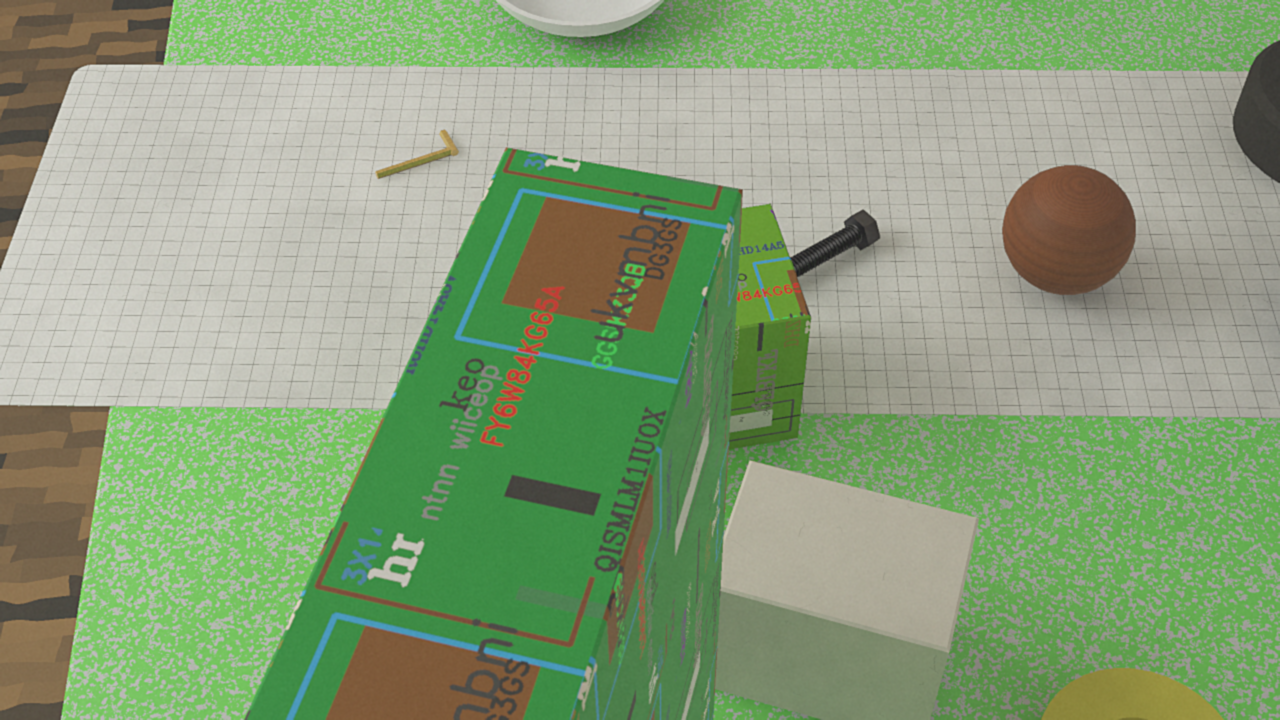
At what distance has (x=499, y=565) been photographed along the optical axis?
0.955ft

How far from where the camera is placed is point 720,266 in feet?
1.118

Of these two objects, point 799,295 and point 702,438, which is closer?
point 702,438

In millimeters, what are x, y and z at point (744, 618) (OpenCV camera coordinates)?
(36, 88, 545)

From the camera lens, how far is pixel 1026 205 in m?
0.682

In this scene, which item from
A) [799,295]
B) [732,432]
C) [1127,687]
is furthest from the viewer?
[732,432]

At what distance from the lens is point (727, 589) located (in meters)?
0.535

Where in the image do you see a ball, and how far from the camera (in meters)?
(1069,230), 0.670 meters

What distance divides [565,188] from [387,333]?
0.363m

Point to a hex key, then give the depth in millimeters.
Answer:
[421, 159], 766 millimeters

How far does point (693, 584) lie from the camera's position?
0.409 meters

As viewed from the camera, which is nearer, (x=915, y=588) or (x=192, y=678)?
(x=915, y=588)

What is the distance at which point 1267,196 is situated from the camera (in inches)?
29.50

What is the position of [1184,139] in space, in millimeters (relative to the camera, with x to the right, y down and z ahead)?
(264, -107, 774)

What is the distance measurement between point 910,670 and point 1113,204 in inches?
9.62

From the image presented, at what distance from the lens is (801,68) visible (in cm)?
81.1

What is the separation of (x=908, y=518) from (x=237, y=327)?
1.044 ft

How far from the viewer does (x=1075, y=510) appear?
0.640m

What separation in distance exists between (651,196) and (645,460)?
0.071m
